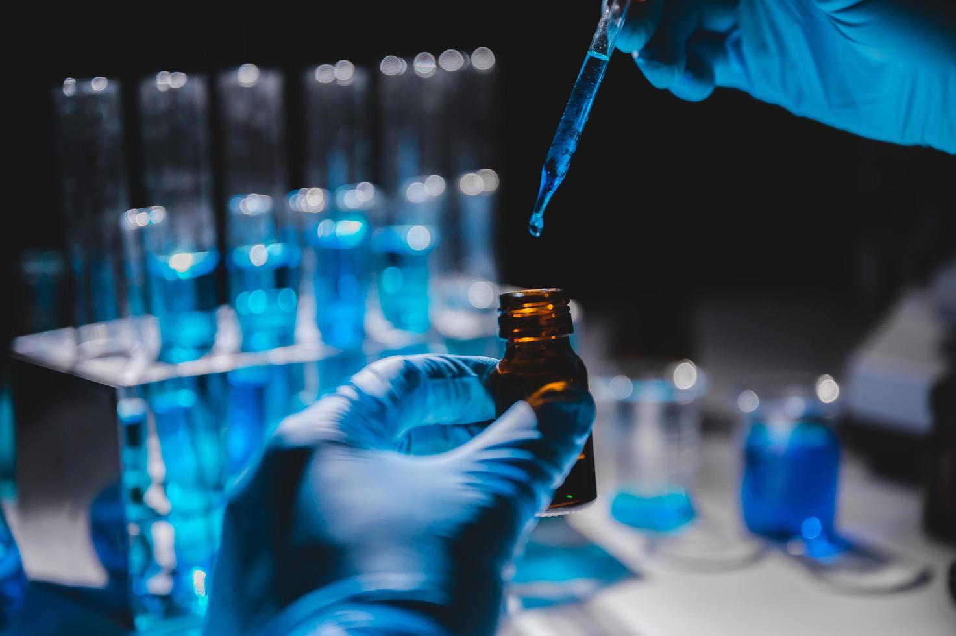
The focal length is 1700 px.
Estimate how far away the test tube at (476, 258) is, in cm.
79.2
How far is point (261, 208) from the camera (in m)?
0.72
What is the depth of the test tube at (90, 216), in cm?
70.0
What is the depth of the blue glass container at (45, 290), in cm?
82.1
